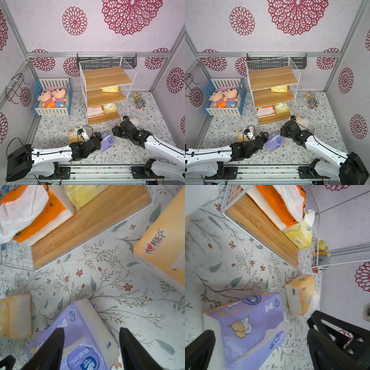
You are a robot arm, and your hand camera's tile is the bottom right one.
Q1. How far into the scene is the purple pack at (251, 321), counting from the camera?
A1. 15.2 centimetres

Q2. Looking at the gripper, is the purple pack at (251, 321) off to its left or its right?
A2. left

